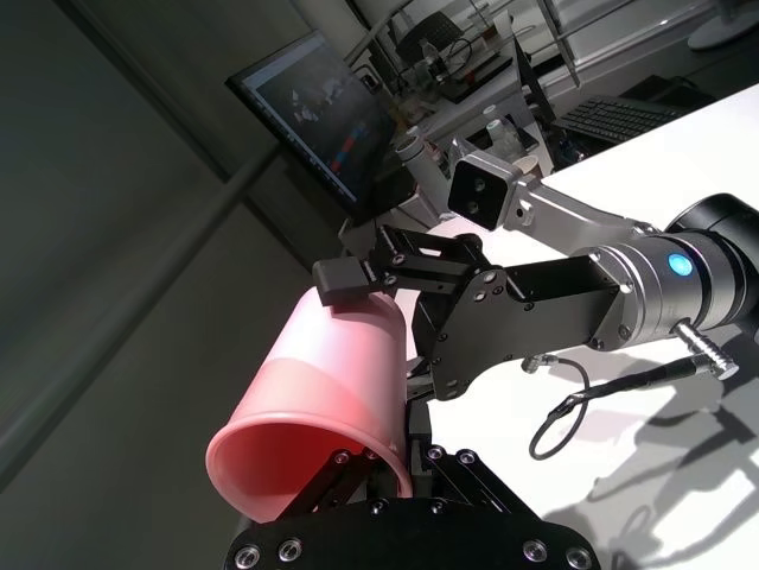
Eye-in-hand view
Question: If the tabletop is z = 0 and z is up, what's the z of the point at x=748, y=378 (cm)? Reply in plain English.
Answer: Relative to the tabletop, the height of the point at x=748, y=378 is 0.0 centimeters.

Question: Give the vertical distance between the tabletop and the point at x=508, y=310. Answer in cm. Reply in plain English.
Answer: Measured up from the tabletop, the point at x=508, y=310 is at 19.7 centimeters.

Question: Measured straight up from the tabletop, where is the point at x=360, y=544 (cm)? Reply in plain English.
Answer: Measured up from the tabletop, the point at x=360, y=544 is at 24.5 centimeters.

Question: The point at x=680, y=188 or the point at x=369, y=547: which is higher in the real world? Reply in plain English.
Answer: The one that's higher is the point at x=369, y=547.

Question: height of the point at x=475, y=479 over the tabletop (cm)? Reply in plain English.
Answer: The point at x=475, y=479 is 21.3 centimeters above the tabletop.

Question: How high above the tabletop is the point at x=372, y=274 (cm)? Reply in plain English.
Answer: Relative to the tabletop, the height of the point at x=372, y=274 is 24.7 centimeters.

